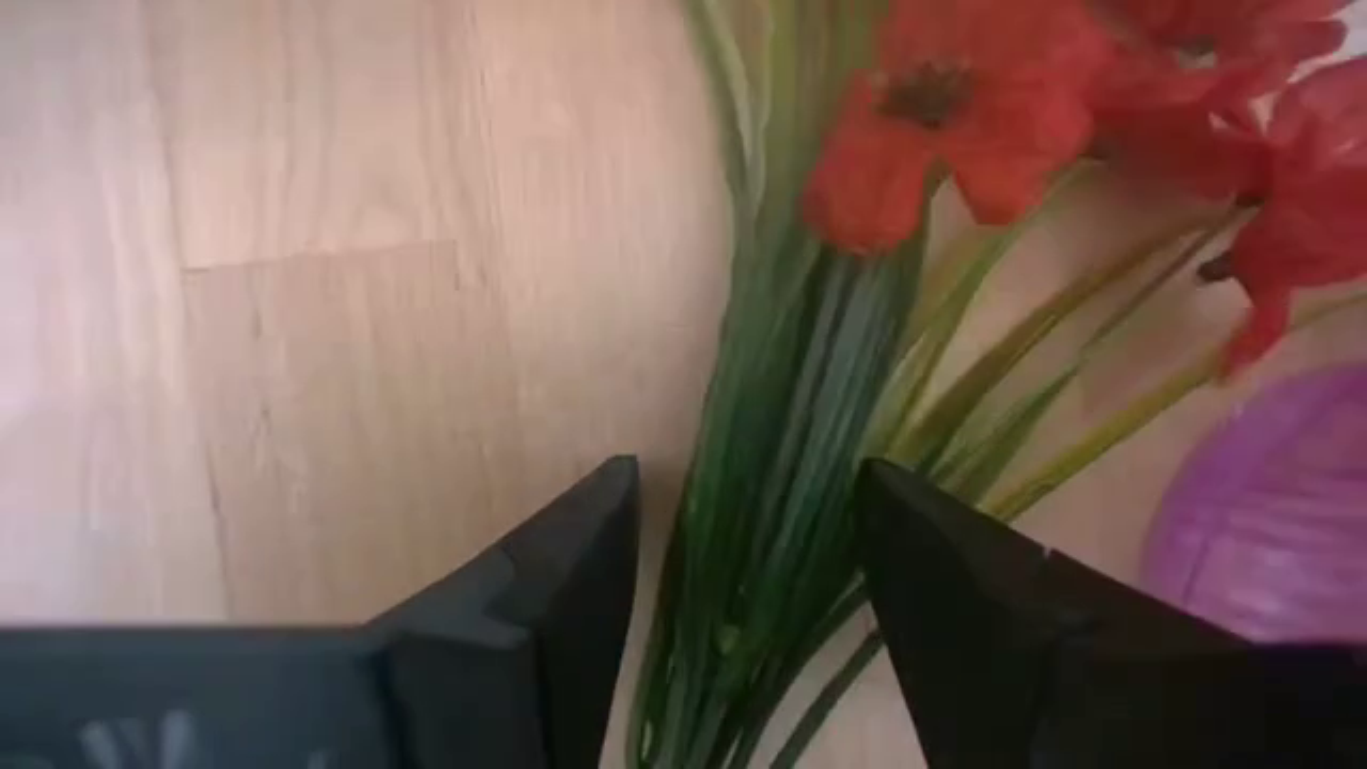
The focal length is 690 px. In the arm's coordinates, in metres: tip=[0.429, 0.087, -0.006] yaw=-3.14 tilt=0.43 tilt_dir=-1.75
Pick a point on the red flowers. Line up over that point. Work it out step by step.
Red flowers: pixel (812, 428)
Going straight down, the gripper lands at: (748, 498)
Offset right in the picture ≈ 0.009 m
Offset up in the picture ≈ 0.011 m
Picture right, in the arm's axes = (cos(yaw), sin(yaw)) = (cos(-3.14), sin(-3.14)) = (-1.000, -0.002)
Picture up, in the arm's axes = (-sin(yaw), cos(yaw)) = (0.002, -1.000)
Move = offset right × picture right + offset up × picture up = 0.009 × (-1.000, -0.002) + 0.011 × (0.002, -1.000) = (-0.009, -0.011) m
New position = tip + move = (0.429, 0.087) + (-0.009, -0.011) = (0.420, 0.076) m
Length of the move = √((-0.009)² + (-0.011)²) = 0.014 m
Lined up to begin with (within 0.02 m)? 0.014 < 0.02, so yes
